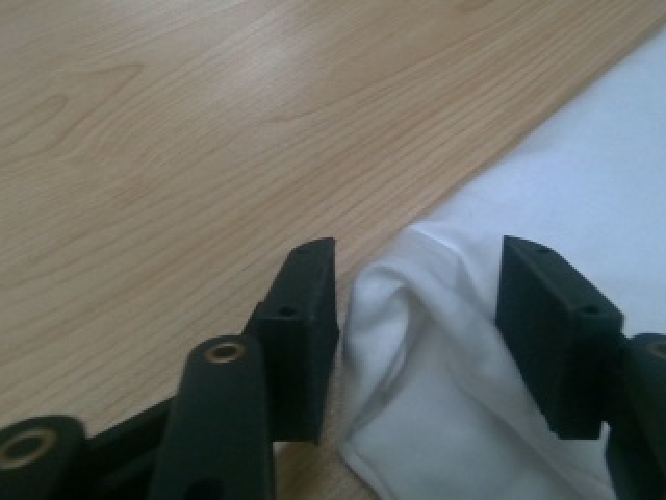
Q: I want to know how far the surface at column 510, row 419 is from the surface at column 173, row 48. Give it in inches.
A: 6.1 inches.
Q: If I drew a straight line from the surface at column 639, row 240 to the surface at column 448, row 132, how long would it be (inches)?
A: 2.5 inches.
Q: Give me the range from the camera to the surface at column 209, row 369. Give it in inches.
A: 2.5 inches.
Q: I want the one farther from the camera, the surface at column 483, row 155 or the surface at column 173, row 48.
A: The surface at column 173, row 48.
